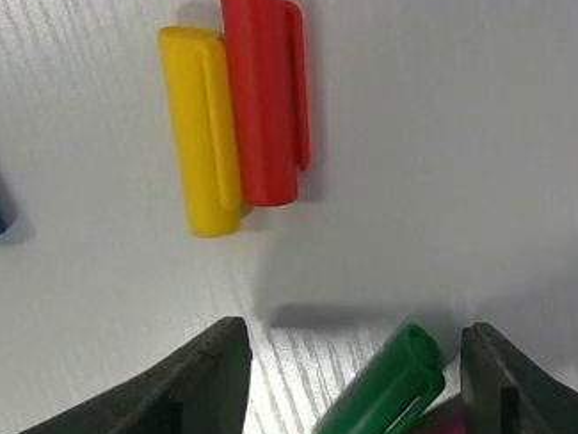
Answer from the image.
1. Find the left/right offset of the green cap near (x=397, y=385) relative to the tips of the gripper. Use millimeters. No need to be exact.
right by 6
